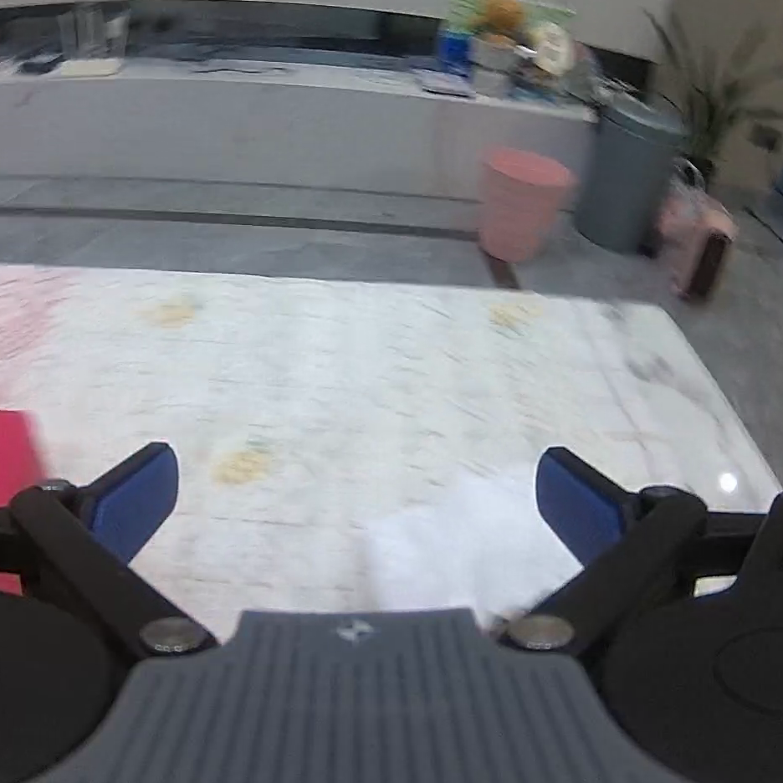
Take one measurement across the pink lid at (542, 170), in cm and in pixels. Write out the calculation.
Actual size ≈ 21.8 cm
Endpoints: (486, 157), (575, 179)
Size in pixels = sqrt((575 - 486)^2 + (179 - 157)^2) = 92 px
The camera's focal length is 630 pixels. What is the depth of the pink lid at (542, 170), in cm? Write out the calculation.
Distance from the camera = focal length * actual size / size in pixels = 630 * 21.8 / 92 = 149.3 cm
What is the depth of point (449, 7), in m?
1.677
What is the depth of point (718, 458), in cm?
44.9
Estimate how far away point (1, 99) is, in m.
1.468
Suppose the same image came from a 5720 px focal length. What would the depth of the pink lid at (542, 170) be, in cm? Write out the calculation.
Distance from the camera = focal length * actual size / size in pixels = 5720 * 21.8 / 92 = 1355.4 cm
